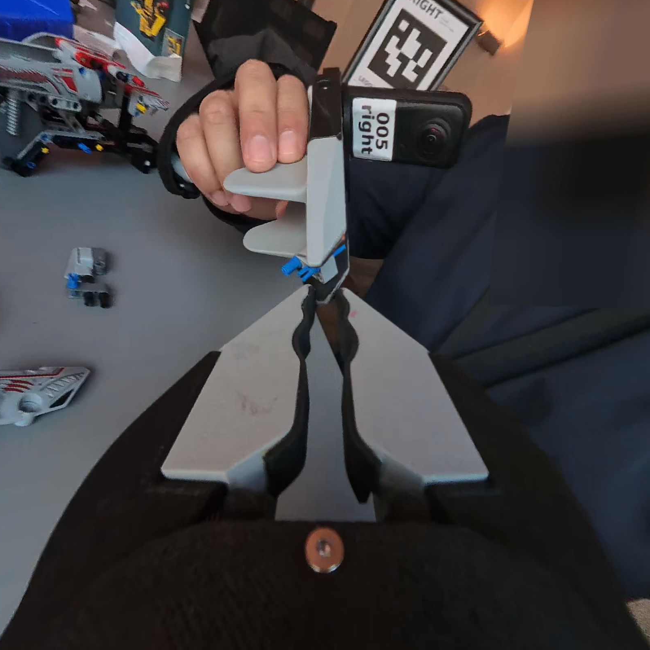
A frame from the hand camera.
less depth (the surface at (x=224, y=627) vs the surface at (x=420, y=36)) = surface at (x=224, y=627)
the surface at (x=152, y=280) camera range (cm) = 25.2
range to the surface at (x=504, y=470) (cm) = 6.5
distance from camera to the surface at (x=137, y=413) (cm) = 18.1
the surface at (x=246, y=12) z distance from camera (cm) = 111.7
